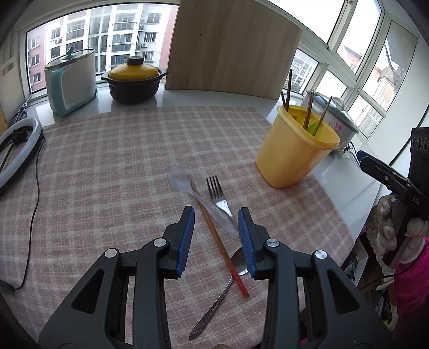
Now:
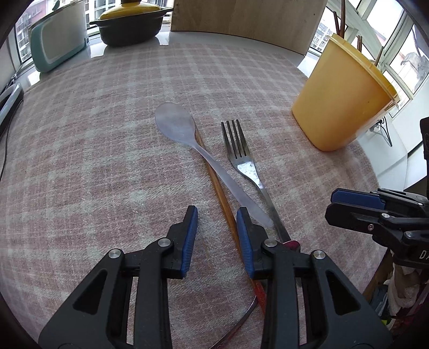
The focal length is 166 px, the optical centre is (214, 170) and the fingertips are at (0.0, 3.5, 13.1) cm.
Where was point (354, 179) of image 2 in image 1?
[306, 204]
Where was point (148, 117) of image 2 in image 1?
[161, 174]
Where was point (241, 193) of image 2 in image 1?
[220, 218]
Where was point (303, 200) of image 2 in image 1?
[259, 221]
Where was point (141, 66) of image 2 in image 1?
[148, 130]
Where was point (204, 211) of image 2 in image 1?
[197, 229]
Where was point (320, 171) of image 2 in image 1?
[274, 203]
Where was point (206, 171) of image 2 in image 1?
[198, 206]
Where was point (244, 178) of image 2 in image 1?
[221, 210]
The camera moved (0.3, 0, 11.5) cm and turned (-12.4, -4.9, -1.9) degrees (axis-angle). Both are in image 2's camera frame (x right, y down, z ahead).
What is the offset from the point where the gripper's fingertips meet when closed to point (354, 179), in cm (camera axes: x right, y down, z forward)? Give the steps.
In image 1: (306, 204)
Lens distortion: too large to triangulate
Depth by eye ≈ 19.3 cm
Right of the camera ≈ 22.1 cm
Down from the camera ≈ 1.5 cm
From the fingertips = (right, down, depth) - fingertips = (22.1, 1.5, 19.3) - (0.0, 3.5, 13.1) = (22.1, -2.0, 6.2) cm
If I closed now, would that point be between the fingertips? no
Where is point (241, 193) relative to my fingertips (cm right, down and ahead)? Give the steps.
In image 1: (220, 218)
Lens distortion: too large to triangulate
Depth by eye ≈ 14.4 cm
Right of the camera = (x - centre x) * depth / focal length = (241 - 214) * 14.4 / 166 = 2.3 cm
Down from the camera = (y - centre y) * depth / focal length = (193 - 170) * 14.4 / 166 = 2.0 cm
From the fingertips = (right, down, depth) - fingertips = (2.3, 2.0, 14.4) - (0.0, 3.5, 13.1) = (2.3, -1.5, 1.3) cm
If I closed now, would that point be between the fingertips? no
